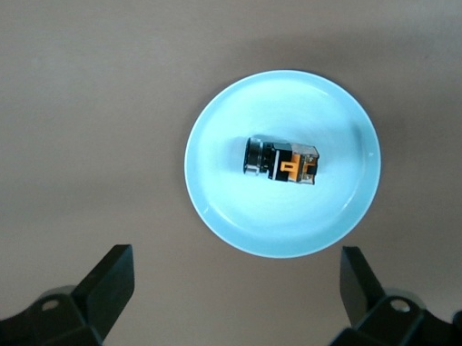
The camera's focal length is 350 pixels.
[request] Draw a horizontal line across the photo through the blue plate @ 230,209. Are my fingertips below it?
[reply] Yes
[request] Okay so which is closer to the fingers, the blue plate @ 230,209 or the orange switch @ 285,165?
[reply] The orange switch
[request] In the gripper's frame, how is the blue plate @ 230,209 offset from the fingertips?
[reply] 1.9 cm to the left, 3.3 cm down, 19.0 cm forward
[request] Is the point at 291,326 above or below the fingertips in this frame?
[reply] Below
